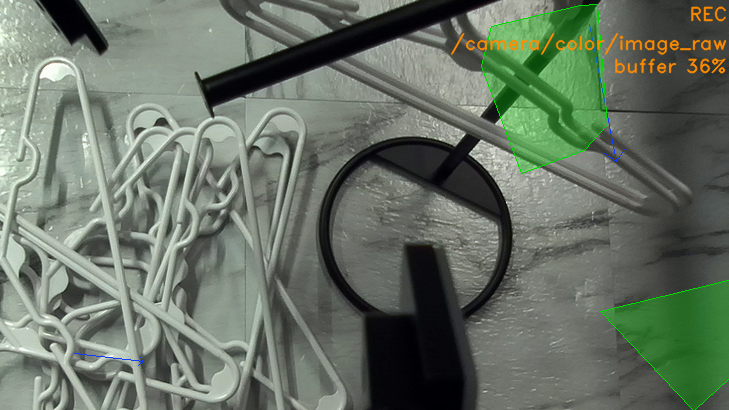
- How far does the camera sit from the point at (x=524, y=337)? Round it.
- Approx. 68 cm.
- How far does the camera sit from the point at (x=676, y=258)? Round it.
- Approx. 72 cm.
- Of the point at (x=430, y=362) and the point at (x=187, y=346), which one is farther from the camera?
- The point at (x=187, y=346).
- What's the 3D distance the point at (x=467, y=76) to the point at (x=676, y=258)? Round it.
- Approx. 24 cm.
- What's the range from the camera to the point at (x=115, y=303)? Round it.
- Approx. 61 cm.
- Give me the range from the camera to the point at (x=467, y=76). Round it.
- Approx. 73 cm.
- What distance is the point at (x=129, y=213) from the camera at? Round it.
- Approx. 64 cm.
